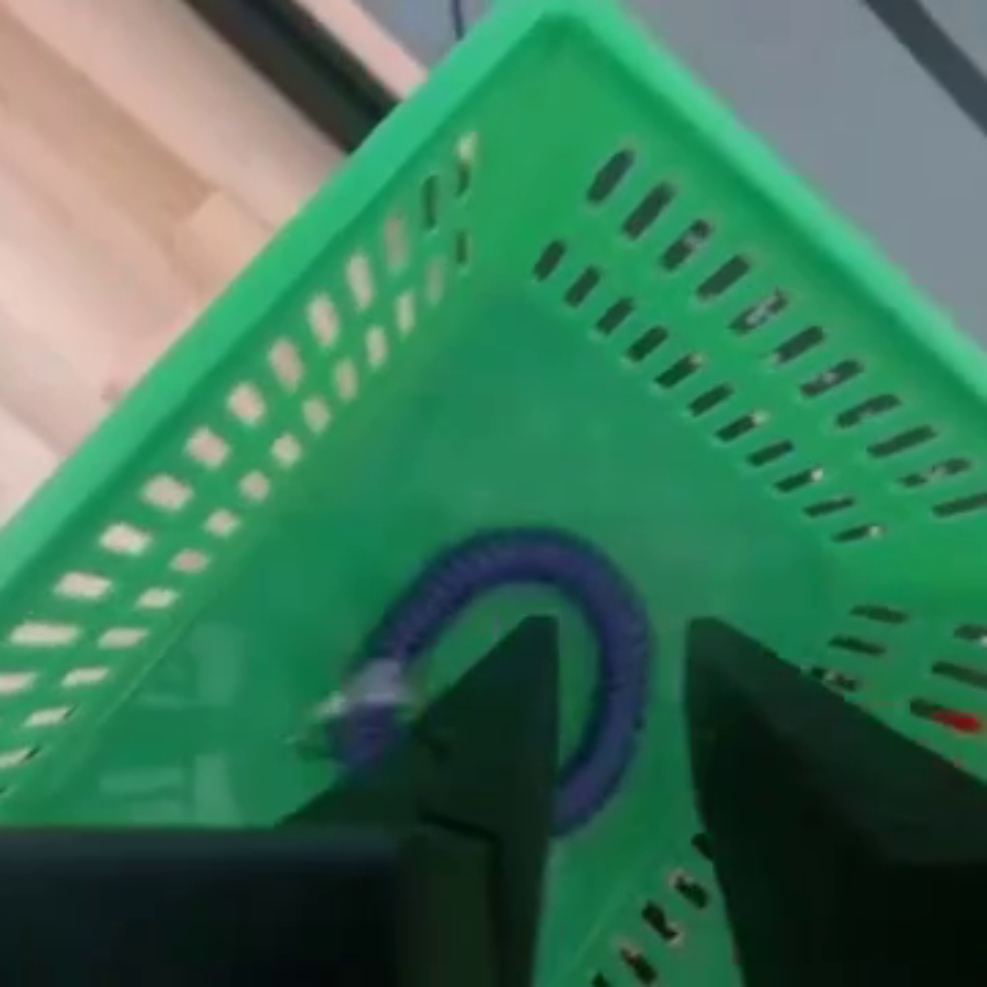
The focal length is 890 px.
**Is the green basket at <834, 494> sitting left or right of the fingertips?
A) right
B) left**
A

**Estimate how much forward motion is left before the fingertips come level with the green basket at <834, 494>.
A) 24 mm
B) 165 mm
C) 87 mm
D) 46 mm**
D

